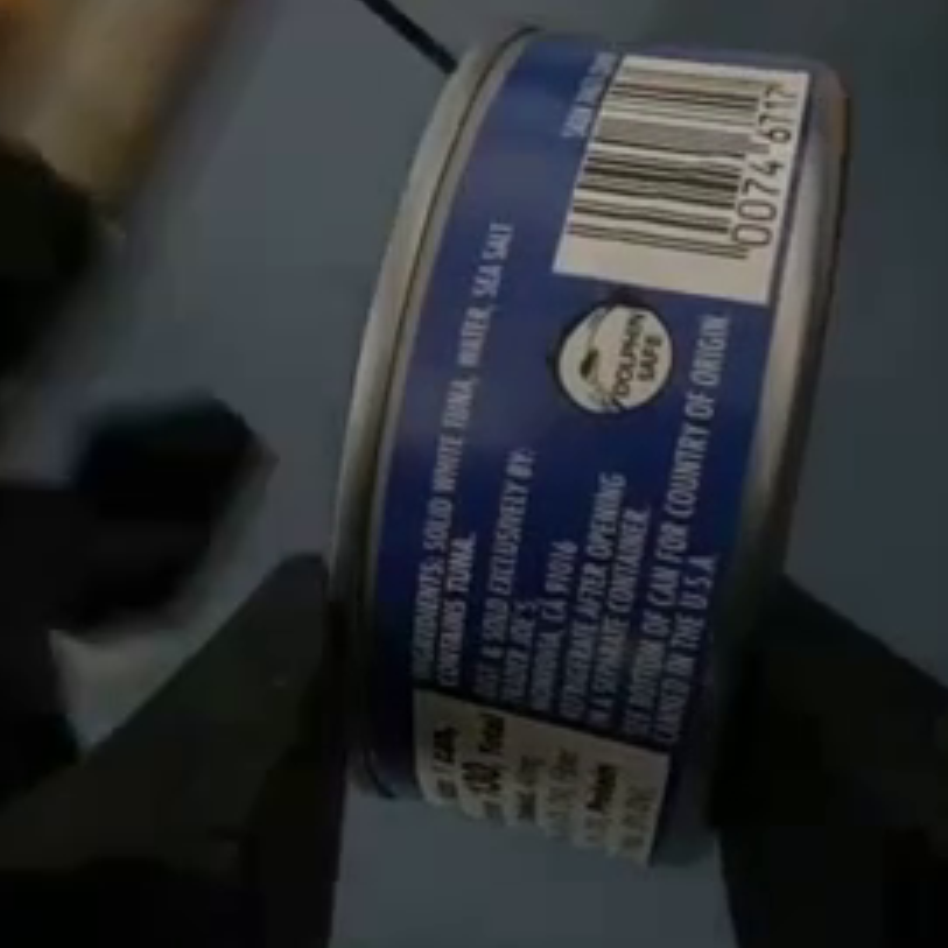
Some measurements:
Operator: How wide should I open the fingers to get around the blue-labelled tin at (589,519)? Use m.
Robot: 0.037 meters
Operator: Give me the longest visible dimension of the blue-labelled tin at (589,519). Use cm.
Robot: 7.4 centimeters
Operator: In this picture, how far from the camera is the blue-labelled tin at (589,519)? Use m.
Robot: 0.093 meters
